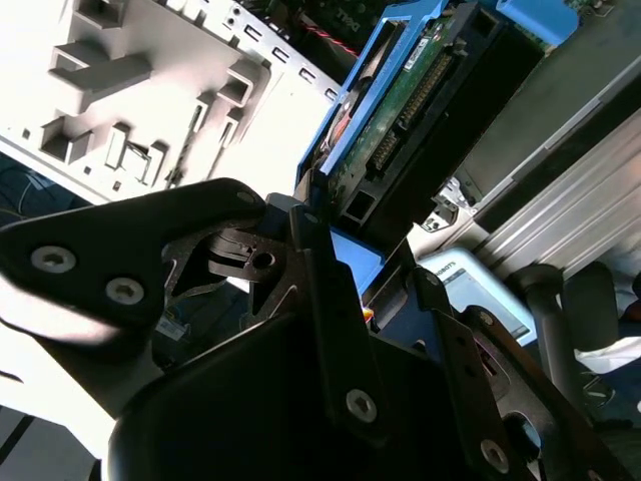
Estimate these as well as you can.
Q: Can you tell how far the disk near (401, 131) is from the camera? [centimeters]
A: 12.6
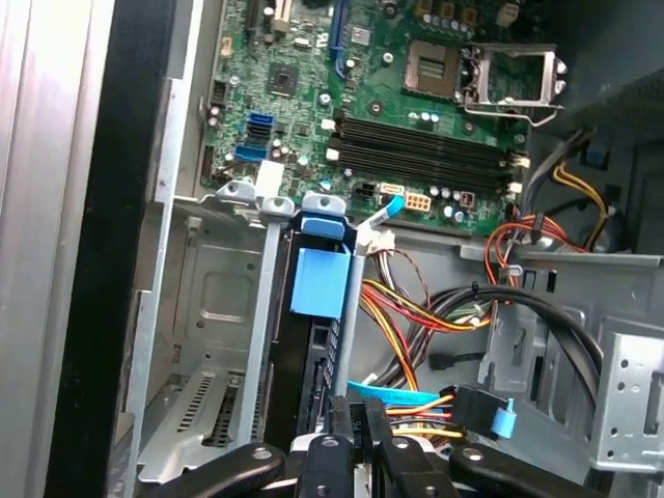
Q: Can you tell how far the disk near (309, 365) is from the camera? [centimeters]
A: 16.8
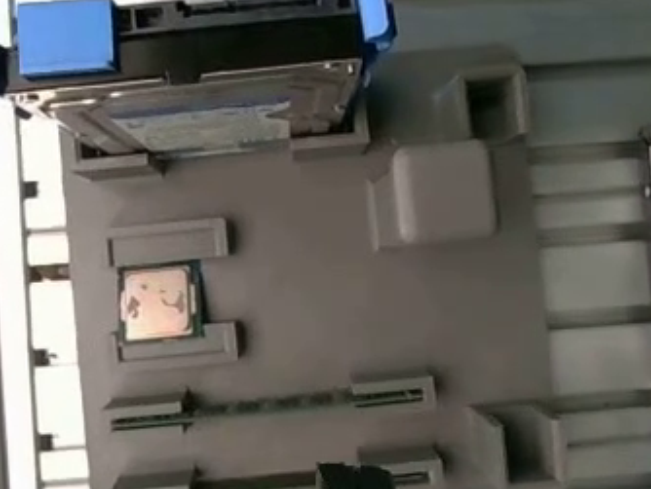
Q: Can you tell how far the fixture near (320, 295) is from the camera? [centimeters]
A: 36.1
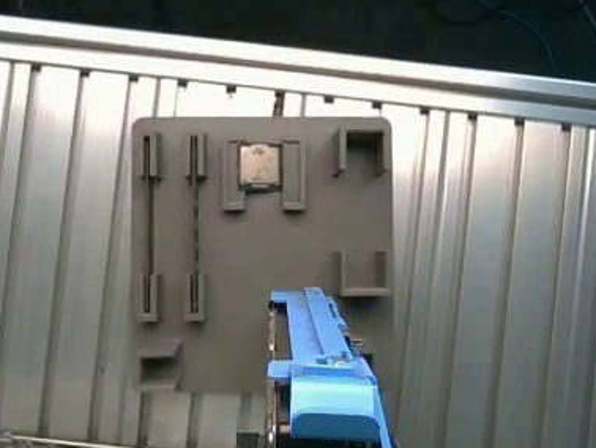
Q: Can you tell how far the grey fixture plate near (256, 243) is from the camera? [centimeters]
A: 49.4
